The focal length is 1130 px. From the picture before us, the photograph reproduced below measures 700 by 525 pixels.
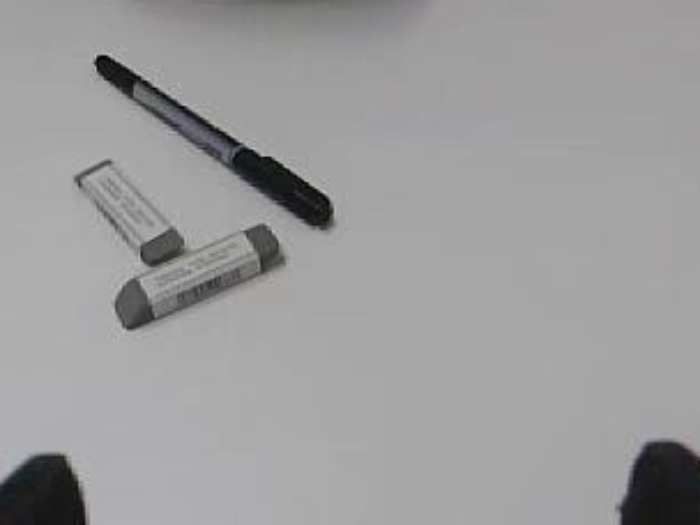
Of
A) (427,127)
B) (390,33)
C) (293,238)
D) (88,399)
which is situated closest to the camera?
(88,399)

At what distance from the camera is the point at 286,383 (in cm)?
40.0

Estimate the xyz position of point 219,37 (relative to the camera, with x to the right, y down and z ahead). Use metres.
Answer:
(-0.059, -0.102, 0.519)

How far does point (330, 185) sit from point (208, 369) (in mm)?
99

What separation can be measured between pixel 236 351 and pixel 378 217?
0.082 meters

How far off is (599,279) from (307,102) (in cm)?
15.0

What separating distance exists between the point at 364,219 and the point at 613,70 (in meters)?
0.137

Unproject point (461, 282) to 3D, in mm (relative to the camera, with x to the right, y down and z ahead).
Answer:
(42, 7, 426)

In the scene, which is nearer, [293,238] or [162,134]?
[293,238]

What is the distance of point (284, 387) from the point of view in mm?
399

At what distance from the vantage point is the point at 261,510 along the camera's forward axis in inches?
14.55

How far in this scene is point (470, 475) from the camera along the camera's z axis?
1.229 feet

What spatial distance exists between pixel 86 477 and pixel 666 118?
0.276 meters

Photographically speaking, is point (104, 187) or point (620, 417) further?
point (104, 187)

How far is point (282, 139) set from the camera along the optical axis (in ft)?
1.563

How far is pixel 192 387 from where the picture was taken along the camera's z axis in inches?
15.74

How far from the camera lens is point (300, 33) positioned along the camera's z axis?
1.703ft

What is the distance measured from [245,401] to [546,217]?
14.1 cm

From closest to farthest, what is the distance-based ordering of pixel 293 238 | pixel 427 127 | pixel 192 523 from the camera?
pixel 192 523, pixel 293 238, pixel 427 127

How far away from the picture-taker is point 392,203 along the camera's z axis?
45.2 cm

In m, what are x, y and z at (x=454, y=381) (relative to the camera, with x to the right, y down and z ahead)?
(0.037, 0.042, 0.398)

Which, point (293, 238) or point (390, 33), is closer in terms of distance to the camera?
point (293, 238)

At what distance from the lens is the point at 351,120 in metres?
0.482
